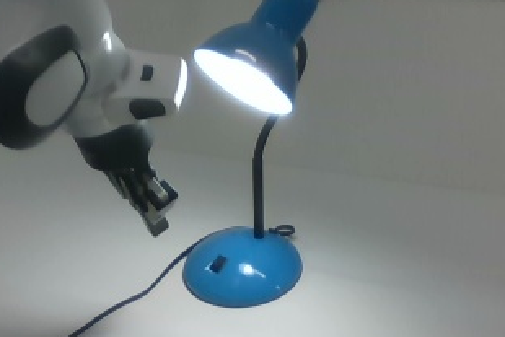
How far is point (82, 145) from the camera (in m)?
0.944
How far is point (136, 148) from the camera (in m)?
0.944
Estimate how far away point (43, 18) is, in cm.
80.6
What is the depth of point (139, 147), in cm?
94.6
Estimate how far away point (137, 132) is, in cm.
93.8
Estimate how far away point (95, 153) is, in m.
0.941
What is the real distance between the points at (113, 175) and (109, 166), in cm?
5.3
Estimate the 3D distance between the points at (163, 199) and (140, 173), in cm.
3.4
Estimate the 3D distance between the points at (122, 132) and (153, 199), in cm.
7.9
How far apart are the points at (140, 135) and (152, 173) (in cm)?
4.5
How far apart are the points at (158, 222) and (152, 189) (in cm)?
8.3
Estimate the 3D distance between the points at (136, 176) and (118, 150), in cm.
3.9
